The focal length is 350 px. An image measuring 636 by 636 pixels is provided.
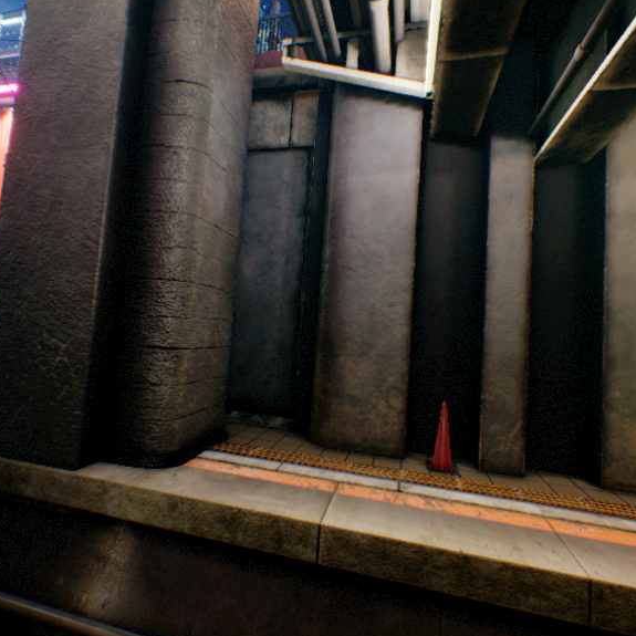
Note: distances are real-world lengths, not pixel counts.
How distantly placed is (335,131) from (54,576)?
630cm

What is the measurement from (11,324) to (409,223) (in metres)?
5.07

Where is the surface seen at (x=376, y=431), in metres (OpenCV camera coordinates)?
(0.80, 1.54, 4.88)

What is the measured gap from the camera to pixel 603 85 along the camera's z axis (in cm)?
326

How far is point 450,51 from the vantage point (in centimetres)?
355

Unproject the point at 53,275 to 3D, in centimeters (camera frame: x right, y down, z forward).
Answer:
(-297, -48, 399)

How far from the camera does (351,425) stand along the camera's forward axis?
195 inches

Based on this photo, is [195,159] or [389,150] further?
[389,150]

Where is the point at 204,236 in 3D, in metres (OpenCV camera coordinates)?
(-1.42, -1.03, 4.38)

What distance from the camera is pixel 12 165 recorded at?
4228 mm

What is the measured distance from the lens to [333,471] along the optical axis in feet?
13.7

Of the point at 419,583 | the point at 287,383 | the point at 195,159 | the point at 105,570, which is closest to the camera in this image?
the point at 419,583

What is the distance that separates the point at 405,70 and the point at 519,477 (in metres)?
5.37

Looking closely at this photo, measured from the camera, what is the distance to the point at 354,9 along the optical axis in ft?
14.3

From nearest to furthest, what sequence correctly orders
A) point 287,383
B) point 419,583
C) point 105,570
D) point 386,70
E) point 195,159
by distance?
point 419,583 < point 105,570 < point 195,159 < point 386,70 < point 287,383

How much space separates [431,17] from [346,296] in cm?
318

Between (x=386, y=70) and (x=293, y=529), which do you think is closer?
(x=293, y=529)

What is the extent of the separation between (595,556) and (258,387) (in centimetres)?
473

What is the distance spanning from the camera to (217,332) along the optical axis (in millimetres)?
4855

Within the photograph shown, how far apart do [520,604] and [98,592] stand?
360 cm

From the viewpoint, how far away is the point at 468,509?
351 cm

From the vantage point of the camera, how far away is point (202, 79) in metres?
4.24

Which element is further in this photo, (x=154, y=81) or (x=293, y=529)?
(x=154, y=81)
